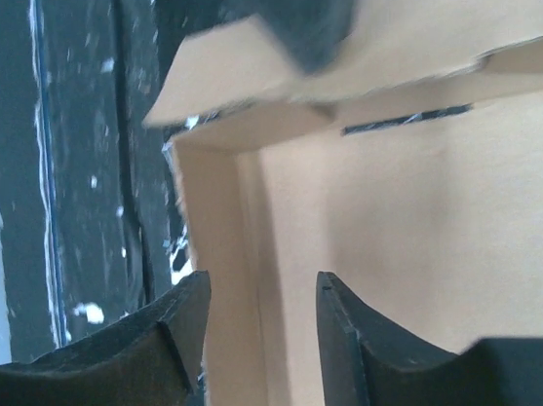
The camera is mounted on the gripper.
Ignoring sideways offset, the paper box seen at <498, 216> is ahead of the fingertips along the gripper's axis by 4.2 cm.
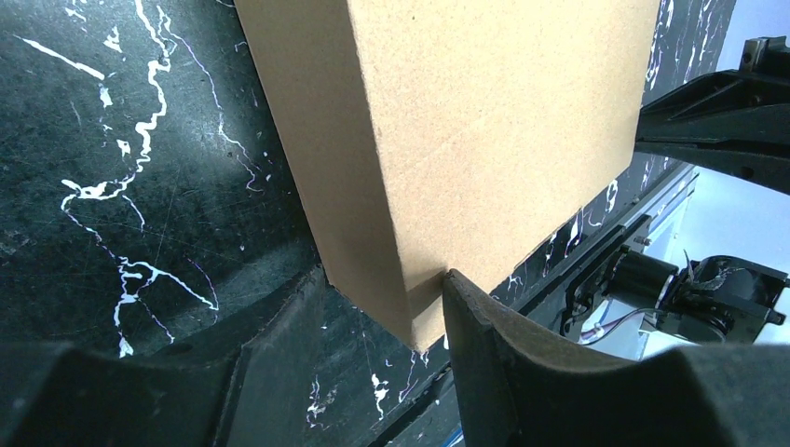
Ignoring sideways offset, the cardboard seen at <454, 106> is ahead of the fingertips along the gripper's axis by 2.4 cm.
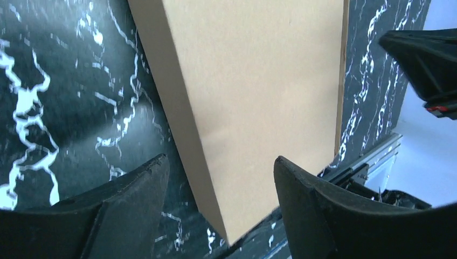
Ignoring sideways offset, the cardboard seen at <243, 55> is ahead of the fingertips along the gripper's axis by 7.5 cm.
